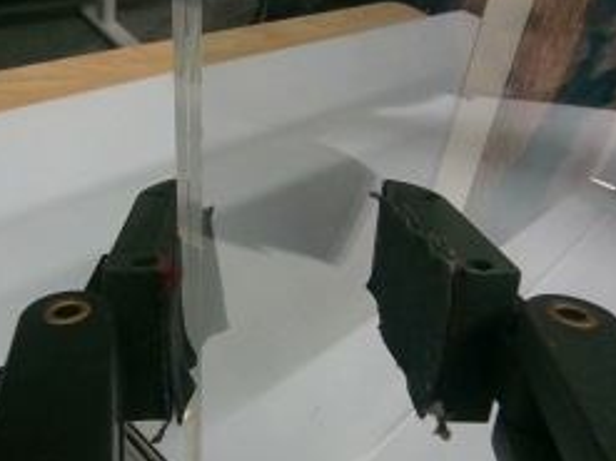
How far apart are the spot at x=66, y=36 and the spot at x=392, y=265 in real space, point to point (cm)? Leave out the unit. 181.9
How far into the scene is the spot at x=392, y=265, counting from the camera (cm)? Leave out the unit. 9.5
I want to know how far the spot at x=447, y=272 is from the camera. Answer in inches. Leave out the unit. 3.1
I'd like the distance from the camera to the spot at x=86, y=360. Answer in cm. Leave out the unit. 6.0
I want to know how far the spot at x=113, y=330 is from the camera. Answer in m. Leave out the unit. 0.066
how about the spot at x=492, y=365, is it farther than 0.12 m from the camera Nope.
